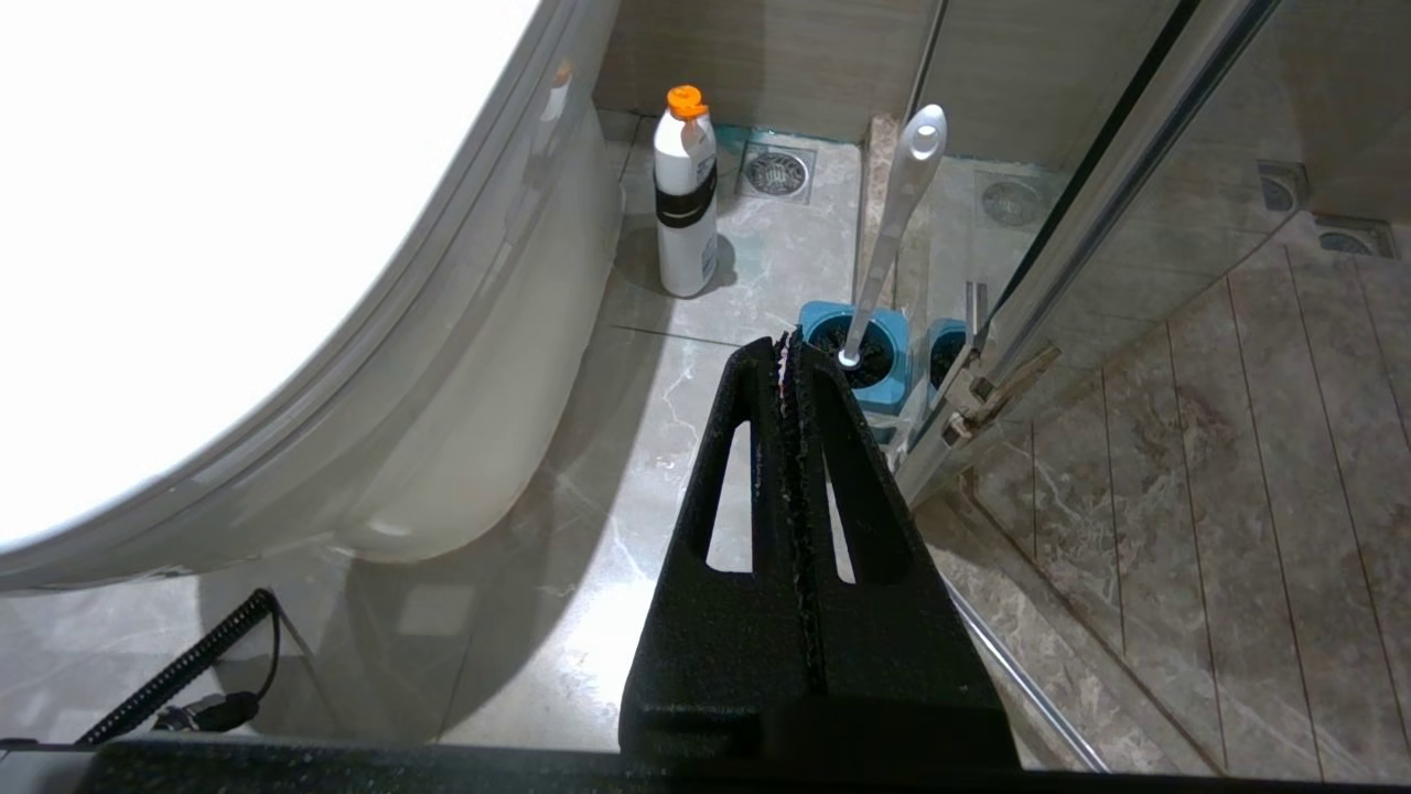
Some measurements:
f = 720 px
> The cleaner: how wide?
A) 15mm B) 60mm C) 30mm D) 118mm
B) 60mm
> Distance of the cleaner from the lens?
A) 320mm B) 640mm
B) 640mm
